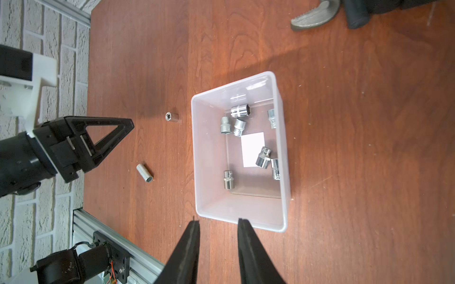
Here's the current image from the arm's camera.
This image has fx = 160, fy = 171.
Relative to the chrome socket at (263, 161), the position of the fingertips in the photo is lower.
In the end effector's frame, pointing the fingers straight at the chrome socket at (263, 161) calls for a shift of 5.8 cm right and 3.5 cm down.
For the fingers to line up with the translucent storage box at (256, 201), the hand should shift 4.9 cm right.
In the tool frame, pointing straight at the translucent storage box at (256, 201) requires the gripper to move down.
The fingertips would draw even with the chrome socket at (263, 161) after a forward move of 12.1 cm.
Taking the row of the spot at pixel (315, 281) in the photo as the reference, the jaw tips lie above it.
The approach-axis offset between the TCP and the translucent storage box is 9.5 cm.
